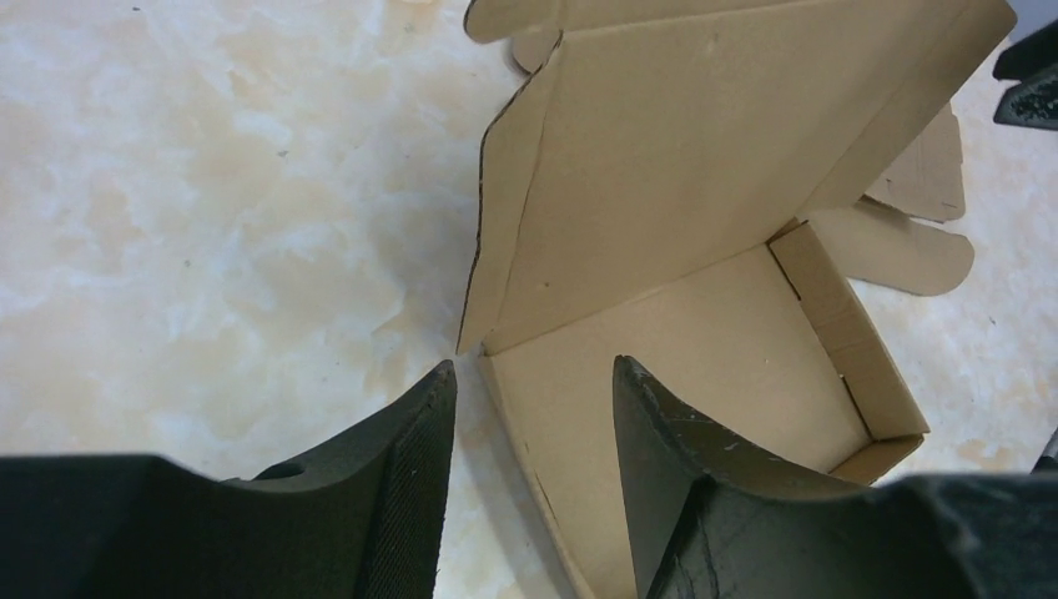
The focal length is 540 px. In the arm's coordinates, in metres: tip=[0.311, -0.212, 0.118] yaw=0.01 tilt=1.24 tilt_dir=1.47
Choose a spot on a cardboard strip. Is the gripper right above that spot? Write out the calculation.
Cardboard strip: at (891, 250)
Going straight down, the gripper lands at: (464, 417)
Error right in the image ≈ 0.289 m
Error up in the image ≈ 0.128 m
Image right, in the arm's axes = (cos(yaw), sin(yaw)) = (cos(0.01), sin(0.01)) = (1.000, 0.010)
Image up, in the arm's axes = (-sin(yaw), cos(yaw)) = (-0.010, 1.000)
Move = error right × image right + error up × image up = 0.289 × (1.000, 0.010) + 0.128 × (-0.010, 1.000) = (0.288, 0.131) m
Goal = tip + move = (0.311, -0.212) + (0.288, 0.131) = (0.599, -0.081) m
Distance to move = √(0.288² + 0.131²) = 0.316 m
Lined up (within 0.02 m)? 0.316 ≥ 0.02, so no
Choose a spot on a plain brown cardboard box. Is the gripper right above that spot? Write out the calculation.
Plain brown cardboard box: at (710, 117)
Going straight down, the gripper lands at: (464, 417)
Error right in the image ≈ 0.053 m
Error up in the image ≈ 0.084 m
Image right, in the arm's axes = (cos(yaw), sin(yaw)) = (cos(0.01), sin(0.01)) = (1.000, 0.010)
Image up, in the arm's axes = (-sin(yaw), cos(yaw)) = (-0.010, 1.000)
Move = error right × image right + error up × image up = 0.053 × (1.000, 0.010) + 0.084 × (-0.010, 1.000) = (0.052, 0.085) m
Goal = tip + move = (0.311, -0.212) + (0.052, 0.085) = (0.363, -0.127) m
Distance to move = √(0.052² + 0.085²) = 0.100 m
Lined up (within 0.02 m)? 0.100 ≥ 0.02, so no
